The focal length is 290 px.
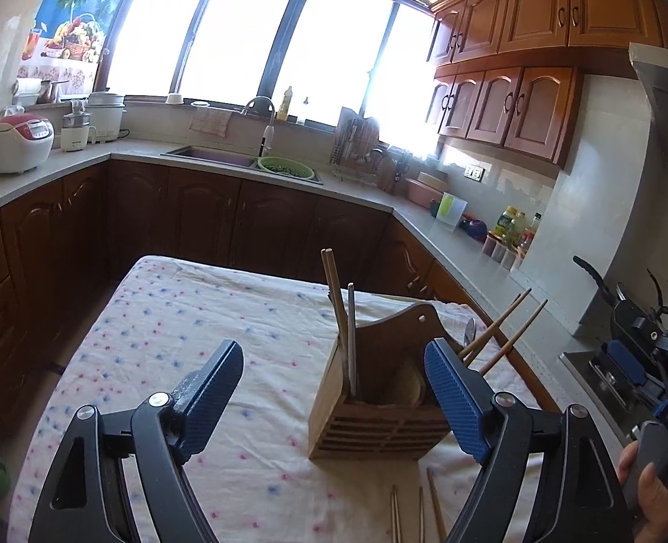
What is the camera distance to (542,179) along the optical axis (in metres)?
1.023

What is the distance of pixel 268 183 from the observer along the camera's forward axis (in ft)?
3.883

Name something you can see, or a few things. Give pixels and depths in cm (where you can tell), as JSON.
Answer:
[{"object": "rice cooker", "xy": [19, 144]}, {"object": "green colander", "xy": [283, 167], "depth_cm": 137.8}, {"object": "sink", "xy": [216, 155]}, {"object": "grey metal utensil", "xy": [352, 338], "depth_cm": 20.8}, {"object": "grey counter", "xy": [439, 230]}, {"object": "wooden utensil holder", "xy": [373, 407], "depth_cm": 22.0}]

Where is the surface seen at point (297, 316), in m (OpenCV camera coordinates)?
(-0.061, 0.076, 0.478)

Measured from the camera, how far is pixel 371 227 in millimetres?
1354

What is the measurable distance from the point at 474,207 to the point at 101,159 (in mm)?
1968

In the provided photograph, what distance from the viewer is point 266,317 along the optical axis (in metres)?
0.453

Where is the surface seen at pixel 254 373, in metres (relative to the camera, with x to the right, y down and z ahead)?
(-0.104, 0.133, 0.348)

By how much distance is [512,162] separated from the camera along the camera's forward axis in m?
1.177

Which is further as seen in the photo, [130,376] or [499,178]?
[499,178]

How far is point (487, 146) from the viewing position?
3.886 ft

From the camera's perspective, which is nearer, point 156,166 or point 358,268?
point 156,166

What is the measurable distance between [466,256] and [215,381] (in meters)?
1.022

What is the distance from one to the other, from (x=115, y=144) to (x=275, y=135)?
0.960 meters

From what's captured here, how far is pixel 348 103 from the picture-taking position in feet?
5.528

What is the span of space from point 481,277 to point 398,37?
179.7 centimetres

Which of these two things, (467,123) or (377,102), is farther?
(377,102)

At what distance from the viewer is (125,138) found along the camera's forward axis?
1298mm
